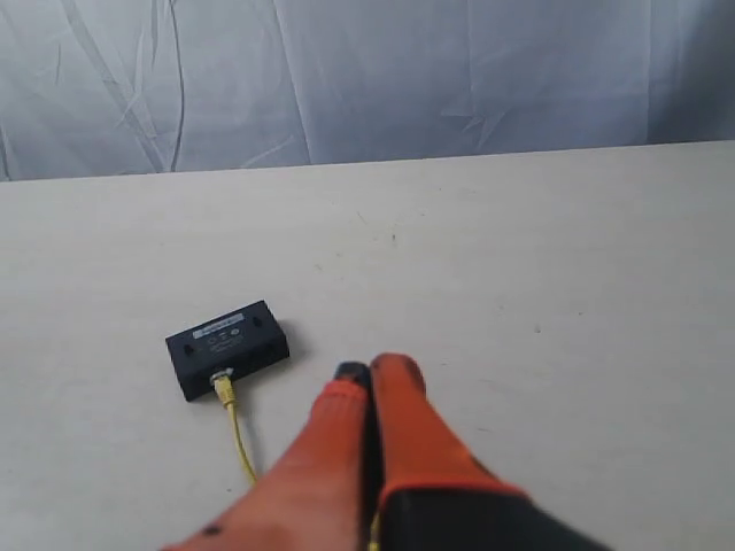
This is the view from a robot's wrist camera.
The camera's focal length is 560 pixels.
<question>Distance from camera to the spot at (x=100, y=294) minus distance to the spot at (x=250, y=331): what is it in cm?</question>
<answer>10.6 centimetres</answer>
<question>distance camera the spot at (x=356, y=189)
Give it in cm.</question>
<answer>65.5 centimetres</answer>
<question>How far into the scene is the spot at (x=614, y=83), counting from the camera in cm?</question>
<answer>73.4 centimetres</answer>
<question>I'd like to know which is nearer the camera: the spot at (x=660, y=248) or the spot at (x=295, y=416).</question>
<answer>the spot at (x=295, y=416)</answer>
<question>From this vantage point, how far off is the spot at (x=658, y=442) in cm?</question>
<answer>34.5 centimetres</answer>
